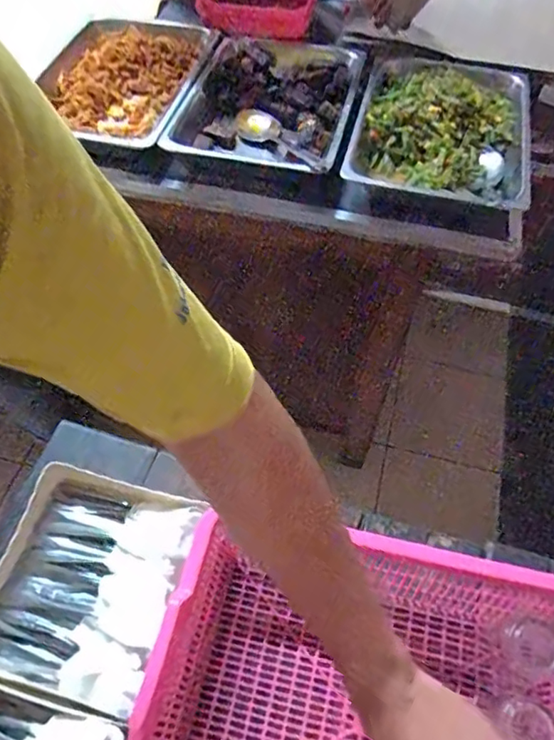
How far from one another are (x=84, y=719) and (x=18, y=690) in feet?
0.241

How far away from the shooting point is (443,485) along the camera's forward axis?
137.4cm

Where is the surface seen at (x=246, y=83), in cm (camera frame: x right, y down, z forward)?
(-5.6, -51.7, 102.5)

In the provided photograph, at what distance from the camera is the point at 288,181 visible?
839mm

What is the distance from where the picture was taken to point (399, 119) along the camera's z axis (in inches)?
35.29

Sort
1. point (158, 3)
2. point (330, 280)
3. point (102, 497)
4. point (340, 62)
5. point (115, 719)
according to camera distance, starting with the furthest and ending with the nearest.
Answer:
point (158, 3), point (340, 62), point (330, 280), point (102, 497), point (115, 719)

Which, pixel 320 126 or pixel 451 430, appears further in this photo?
pixel 451 430

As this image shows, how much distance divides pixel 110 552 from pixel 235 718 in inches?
8.28

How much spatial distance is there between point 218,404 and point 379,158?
678 mm

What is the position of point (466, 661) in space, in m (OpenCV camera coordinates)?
(0.195, 0.298, 0.583)

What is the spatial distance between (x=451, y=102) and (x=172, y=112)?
1.448 ft

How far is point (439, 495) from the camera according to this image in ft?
4.504

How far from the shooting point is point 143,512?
2.097ft

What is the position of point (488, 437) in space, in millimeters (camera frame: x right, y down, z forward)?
(515, 163, 1380)

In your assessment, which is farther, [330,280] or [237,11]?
[237,11]

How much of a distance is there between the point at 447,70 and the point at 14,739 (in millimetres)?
1036

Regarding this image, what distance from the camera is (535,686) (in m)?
0.544

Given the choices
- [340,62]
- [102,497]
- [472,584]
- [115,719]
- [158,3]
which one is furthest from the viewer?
[158,3]

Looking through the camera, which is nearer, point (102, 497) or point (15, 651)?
point (15, 651)

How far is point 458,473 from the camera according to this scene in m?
1.372

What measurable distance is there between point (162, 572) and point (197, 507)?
76 millimetres

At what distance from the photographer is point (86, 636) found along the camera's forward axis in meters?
0.567

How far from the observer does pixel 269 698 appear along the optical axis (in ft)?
1.815
